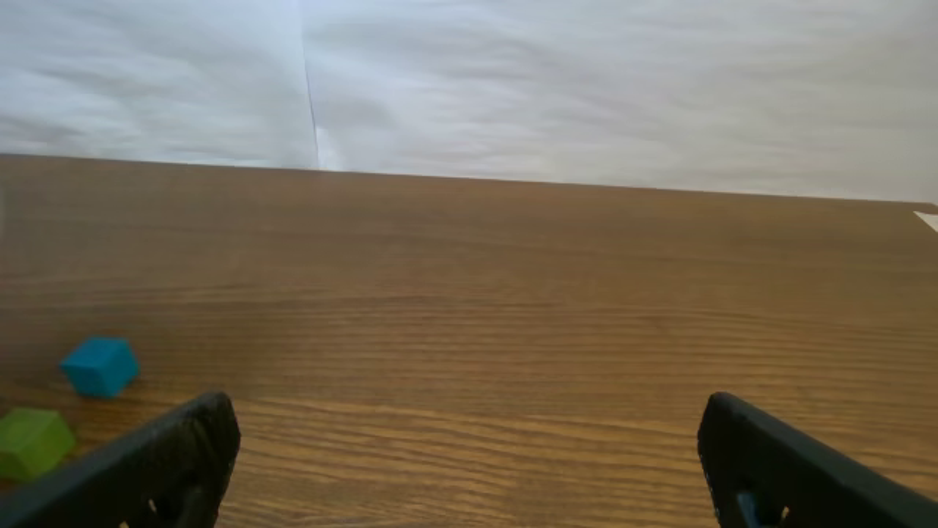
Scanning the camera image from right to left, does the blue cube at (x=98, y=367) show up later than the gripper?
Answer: yes
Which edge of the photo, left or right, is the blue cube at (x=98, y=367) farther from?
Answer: right
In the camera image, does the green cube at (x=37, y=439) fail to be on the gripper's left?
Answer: no
